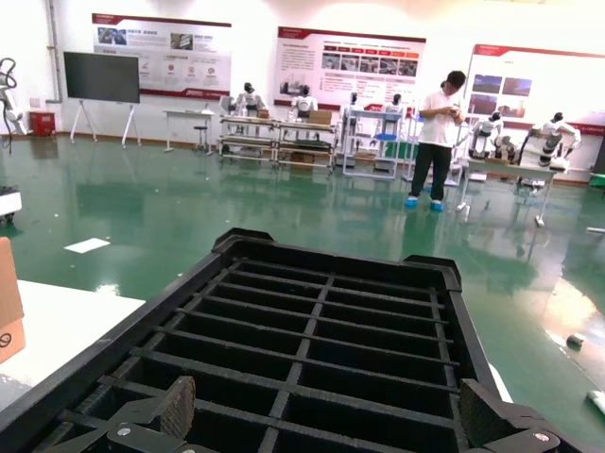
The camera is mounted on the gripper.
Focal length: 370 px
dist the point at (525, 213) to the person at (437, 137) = 1.78 metres
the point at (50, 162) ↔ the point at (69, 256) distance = 3.41 metres
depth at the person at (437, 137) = 3.96 metres
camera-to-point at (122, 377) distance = 0.31 metres
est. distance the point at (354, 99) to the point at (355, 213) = 3.08 metres
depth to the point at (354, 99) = 6.31 metres
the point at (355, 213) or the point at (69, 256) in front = the point at (69, 256)
